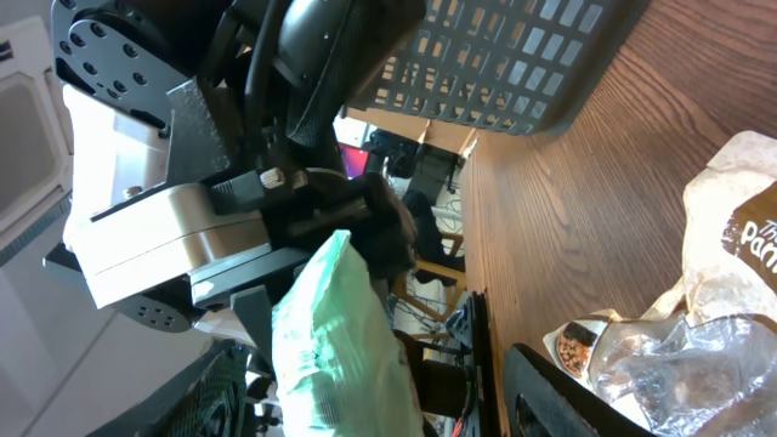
Whether the grey basket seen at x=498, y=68 is to the gripper's right.
A: No
B: Yes
B
Give me the depth of the grey basket.
A: 12.8 cm
B: 44.1 cm
C: 23.8 cm
B
